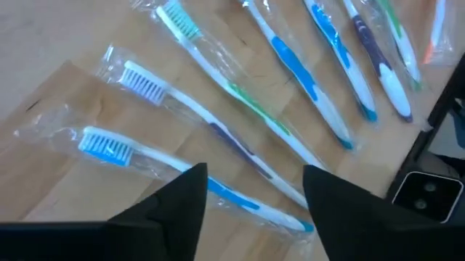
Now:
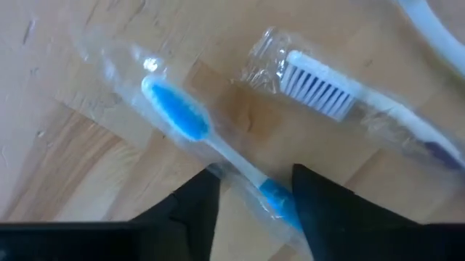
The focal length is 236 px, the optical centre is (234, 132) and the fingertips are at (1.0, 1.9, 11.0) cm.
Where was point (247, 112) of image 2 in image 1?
[100, 97]
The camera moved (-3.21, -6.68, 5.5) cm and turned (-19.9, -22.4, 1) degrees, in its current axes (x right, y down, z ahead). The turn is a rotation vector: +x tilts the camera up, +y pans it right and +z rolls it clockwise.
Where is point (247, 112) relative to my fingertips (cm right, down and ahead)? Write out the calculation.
Match in image 1: (100, 97)
Lens distortion: small
Without the rotation = (100, 97) rotated by (19.9, 22.4, -1) degrees = (196, 17)
Disparity in y = 17 - 112 = -95 px
Pixels from centre = 17 - 132 = -115 px
Depth = (focal length · move down - pixels from centre · move ahead) / disparity = (236 · (-6.68) - (-115) · 5.5) / (-95) = (-1576.48 - (-632.5)) / (-95) = -943.98 / (-95) = 9.9 cm
Right of the camera = (x - centre x) · depth / focal length = (247 - 234) · 9.9 / 236 = 0.5 cm
Down from the camera = (y - centre y) · depth / focal length = (112 - 132) · 9.9 / 236 = -0.8 cm
Offset = (right, down, depth) - fingertips = (0.5, -0.8, 9.9) - (1.0, 1.9, 11.0) = (-0.5, -2.7, -1.1) cm
Is that point where the fingertips would close? no
